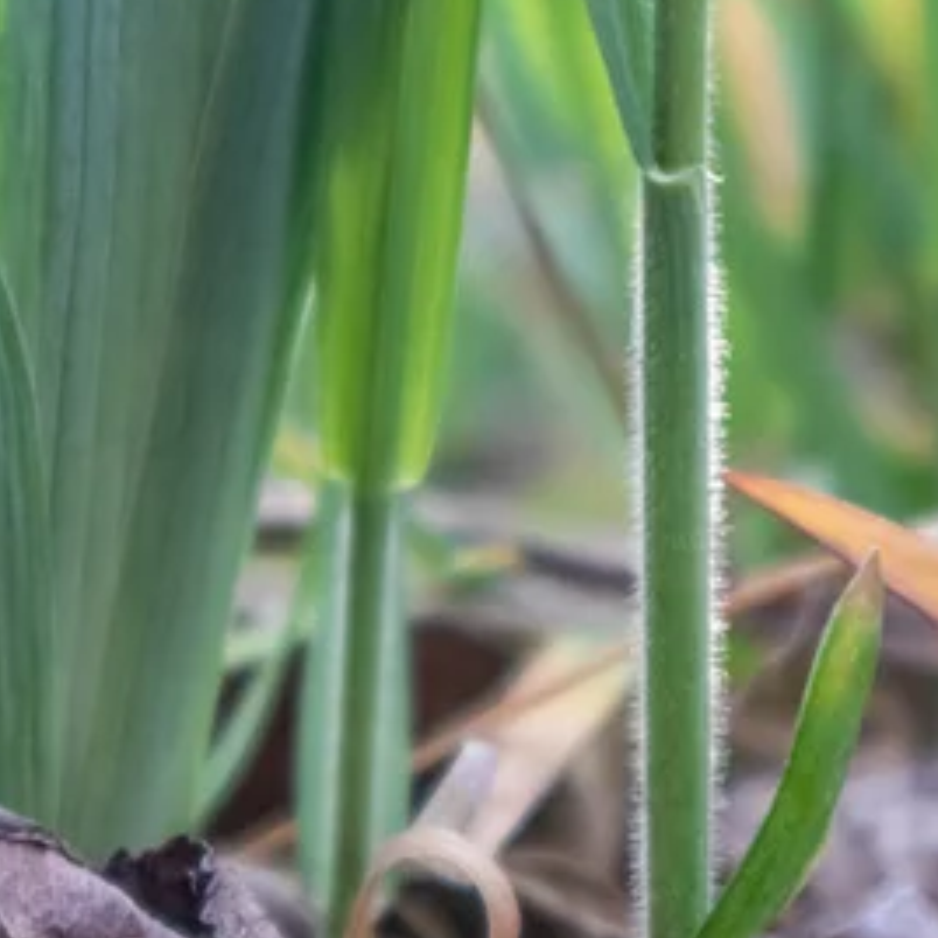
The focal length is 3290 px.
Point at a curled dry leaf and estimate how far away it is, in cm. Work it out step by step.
Location: (442, 866)
Edge pixels: (365, 880), (519, 929)
Apparent span = √((519 - 365)² + (929 - 880)²) = 162 px
Real span ≈ 1.4 cm
Distance = focal length · real span / apparent span = 3290 · 1.4 / 162 = 28.4 cm
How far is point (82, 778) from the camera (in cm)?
28.7
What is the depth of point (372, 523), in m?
0.30
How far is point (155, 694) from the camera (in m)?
0.29
